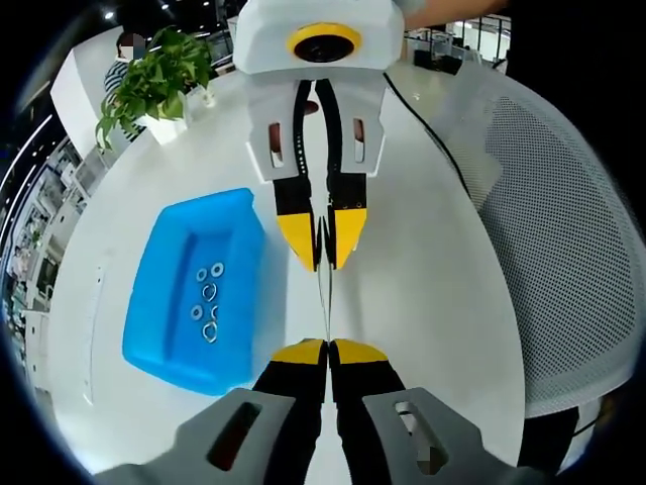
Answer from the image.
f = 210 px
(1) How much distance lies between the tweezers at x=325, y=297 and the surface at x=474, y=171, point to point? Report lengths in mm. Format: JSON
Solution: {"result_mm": 255}
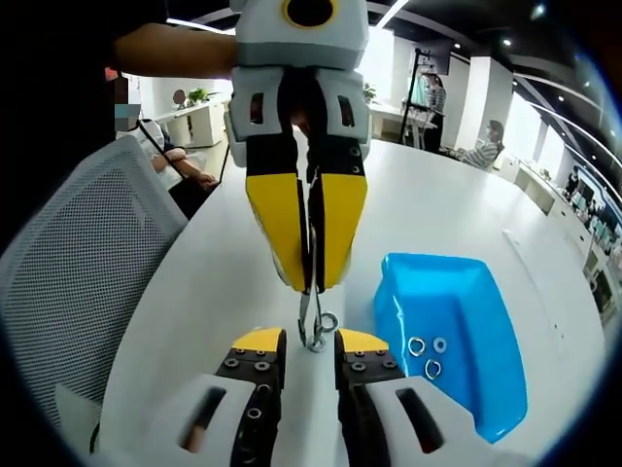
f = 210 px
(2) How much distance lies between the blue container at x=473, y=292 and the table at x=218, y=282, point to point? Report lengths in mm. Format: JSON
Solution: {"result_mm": 262}
